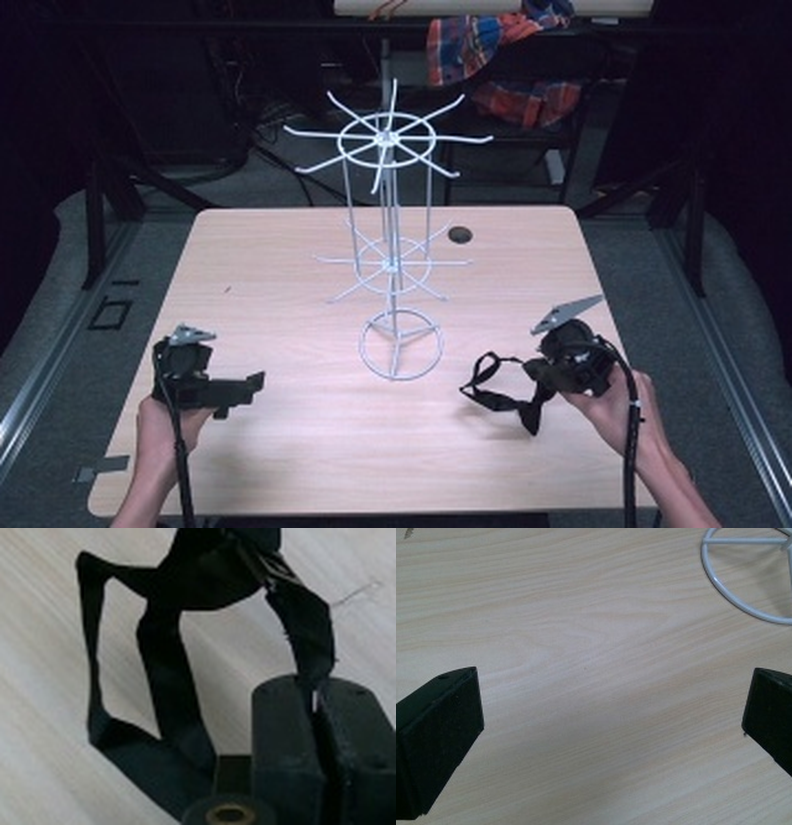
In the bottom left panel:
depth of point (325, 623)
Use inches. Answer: 5 inches
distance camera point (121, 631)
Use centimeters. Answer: 23 centimeters
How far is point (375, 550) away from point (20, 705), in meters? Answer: 0.15 meters
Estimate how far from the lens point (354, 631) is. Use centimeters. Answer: 22 centimeters
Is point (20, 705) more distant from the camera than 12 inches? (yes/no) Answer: No
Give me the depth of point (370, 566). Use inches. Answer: 9 inches
